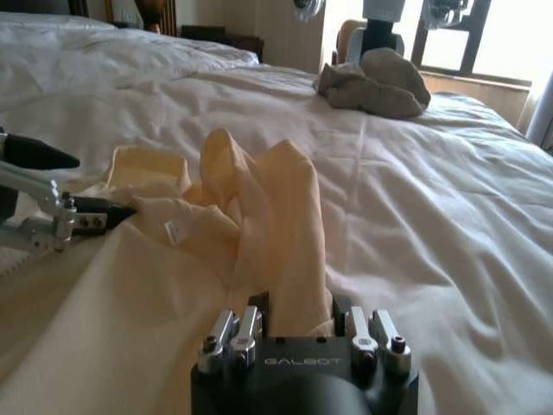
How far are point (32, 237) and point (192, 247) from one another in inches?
4.67

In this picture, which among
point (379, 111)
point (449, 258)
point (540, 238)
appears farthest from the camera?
point (379, 111)

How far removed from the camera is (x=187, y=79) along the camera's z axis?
0.850 metres

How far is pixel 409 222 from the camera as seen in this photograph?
318mm

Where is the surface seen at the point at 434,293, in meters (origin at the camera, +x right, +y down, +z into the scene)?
(0.127, 0.050, 0.230)

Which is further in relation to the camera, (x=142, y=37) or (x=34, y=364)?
(x=142, y=37)

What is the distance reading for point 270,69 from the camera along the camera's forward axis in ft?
4.173

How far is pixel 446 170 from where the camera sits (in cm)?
45.9

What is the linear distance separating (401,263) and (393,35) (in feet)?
4.565

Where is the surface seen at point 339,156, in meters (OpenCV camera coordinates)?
(0.097, -0.071, 0.462)

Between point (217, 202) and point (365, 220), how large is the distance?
16.4 cm

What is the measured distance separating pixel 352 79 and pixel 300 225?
702mm

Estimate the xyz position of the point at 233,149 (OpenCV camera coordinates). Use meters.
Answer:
(-0.052, -0.054, 0.312)

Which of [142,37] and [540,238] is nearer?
[540,238]

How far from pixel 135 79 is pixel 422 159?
72.4cm

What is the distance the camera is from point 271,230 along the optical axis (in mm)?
251

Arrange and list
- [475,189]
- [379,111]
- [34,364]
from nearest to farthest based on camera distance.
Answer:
[34,364]
[475,189]
[379,111]

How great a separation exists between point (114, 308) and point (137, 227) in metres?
0.067

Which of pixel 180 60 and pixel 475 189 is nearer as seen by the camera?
pixel 475 189

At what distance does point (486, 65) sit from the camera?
3.573m

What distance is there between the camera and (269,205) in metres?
0.272

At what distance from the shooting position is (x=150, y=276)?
0.227 meters

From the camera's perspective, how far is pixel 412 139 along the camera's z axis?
56.0 centimetres
